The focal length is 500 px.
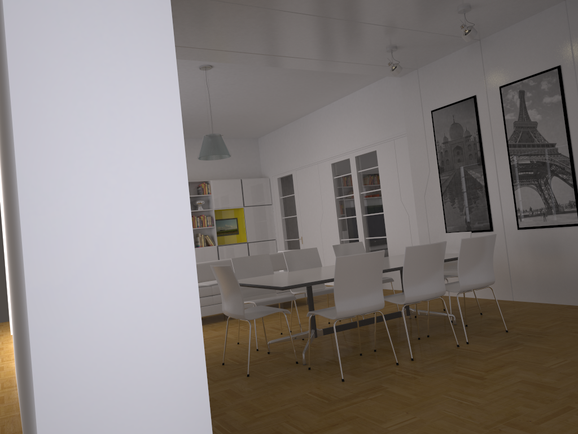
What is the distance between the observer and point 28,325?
3.69ft

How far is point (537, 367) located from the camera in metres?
3.58

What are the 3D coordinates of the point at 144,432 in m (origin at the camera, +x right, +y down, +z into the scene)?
(-0.35, 0.55, 1.22)

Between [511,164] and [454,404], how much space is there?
3.91 metres

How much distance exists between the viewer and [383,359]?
13.8ft

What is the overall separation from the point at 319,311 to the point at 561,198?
3318 millimetres

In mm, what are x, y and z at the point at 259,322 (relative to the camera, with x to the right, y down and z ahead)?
(-383, 1534, 6598)

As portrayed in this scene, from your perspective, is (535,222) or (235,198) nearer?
(535,222)

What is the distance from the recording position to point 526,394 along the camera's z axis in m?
3.09

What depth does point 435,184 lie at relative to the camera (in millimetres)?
7214

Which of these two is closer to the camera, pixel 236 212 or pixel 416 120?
pixel 416 120

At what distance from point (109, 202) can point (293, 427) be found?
2.22 m

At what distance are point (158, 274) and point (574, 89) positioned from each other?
18.2 ft

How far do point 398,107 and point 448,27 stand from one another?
220cm

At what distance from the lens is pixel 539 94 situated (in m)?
5.74

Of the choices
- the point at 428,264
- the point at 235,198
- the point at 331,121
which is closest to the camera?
the point at 428,264

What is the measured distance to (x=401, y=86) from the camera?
25.2ft

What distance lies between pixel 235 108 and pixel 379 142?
2708 mm

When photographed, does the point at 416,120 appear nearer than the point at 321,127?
Yes

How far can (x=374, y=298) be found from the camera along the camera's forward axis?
3.97 m

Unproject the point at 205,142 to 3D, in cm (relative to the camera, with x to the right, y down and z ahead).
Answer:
(-111, -85, 664)

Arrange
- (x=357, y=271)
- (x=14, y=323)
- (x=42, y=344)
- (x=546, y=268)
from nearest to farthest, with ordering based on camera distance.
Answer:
(x=42, y=344), (x=14, y=323), (x=357, y=271), (x=546, y=268)

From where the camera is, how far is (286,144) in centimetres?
1114
